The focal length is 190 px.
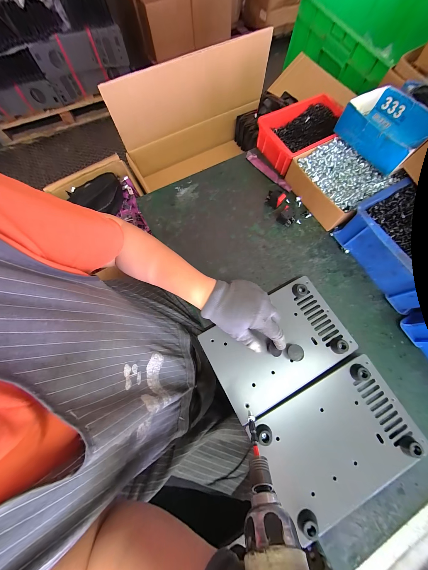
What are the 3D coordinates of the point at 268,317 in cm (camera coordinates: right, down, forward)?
(7.8, 4.7, 27.0)

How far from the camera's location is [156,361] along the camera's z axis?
1.003 ft

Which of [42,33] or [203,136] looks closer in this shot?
[203,136]

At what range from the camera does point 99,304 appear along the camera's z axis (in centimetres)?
23.3

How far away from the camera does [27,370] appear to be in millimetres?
159

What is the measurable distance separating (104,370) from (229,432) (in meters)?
0.341

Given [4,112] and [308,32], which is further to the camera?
[4,112]

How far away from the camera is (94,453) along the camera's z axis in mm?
158

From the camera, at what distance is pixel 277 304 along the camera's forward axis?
33.8 centimetres

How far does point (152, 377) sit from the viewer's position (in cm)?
30.9

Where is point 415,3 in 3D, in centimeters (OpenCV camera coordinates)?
(83.7, -117.0, 78.7)

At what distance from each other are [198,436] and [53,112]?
222.5 cm

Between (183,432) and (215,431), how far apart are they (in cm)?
7.3

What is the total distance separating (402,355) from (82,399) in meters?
0.479

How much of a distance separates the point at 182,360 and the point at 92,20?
197.3 centimetres

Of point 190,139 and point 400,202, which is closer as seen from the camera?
point 400,202

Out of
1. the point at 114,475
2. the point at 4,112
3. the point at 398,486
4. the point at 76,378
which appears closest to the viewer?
the point at 76,378

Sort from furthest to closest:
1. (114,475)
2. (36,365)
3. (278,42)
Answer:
1. (278,42)
2. (114,475)
3. (36,365)

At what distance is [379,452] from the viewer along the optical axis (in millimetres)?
270

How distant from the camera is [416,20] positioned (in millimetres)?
841

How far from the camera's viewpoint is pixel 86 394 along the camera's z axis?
19.8 cm

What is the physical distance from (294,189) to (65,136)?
201.0cm

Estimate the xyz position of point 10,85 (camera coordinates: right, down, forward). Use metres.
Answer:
(-1.313, -1.292, 1.222)
